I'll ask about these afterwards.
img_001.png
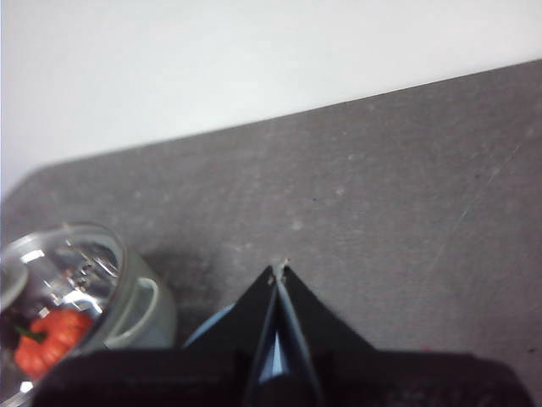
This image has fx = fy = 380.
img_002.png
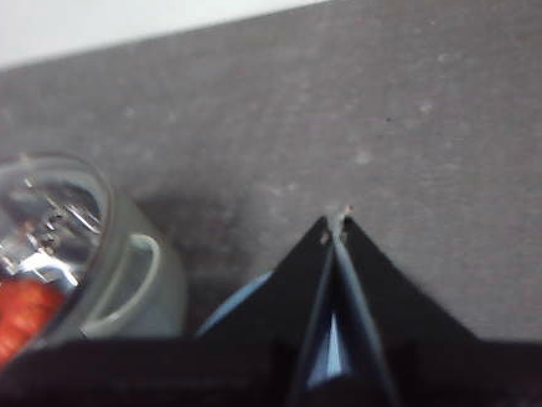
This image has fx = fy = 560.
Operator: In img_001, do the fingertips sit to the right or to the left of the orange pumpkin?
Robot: Right.
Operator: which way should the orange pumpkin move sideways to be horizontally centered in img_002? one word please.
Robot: Right.
